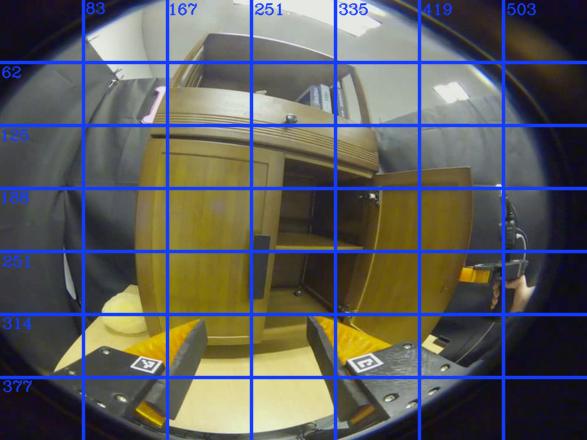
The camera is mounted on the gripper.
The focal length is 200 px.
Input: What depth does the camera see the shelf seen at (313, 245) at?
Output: Approximately 47 centimeters.
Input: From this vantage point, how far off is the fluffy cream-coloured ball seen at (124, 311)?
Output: The fluffy cream-coloured ball seen at (124, 311) sits about 33 centimeters away.
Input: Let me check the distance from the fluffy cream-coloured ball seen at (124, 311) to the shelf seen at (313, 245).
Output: About 57 centimeters, straight-line.
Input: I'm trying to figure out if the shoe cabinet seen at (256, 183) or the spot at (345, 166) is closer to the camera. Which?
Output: The shoe cabinet seen at (256, 183) is nearer.
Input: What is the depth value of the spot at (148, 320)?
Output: 28 centimeters, roughly.
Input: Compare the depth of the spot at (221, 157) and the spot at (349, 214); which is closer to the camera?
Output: The closer one is the spot at (221, 157).
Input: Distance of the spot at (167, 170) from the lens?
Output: Roughly 28 centimeters.
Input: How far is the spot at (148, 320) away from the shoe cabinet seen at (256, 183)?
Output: It comes to 41 centimeters.
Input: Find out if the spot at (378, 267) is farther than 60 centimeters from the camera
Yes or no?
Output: No.
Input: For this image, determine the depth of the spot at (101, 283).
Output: That's 52 centimeters.
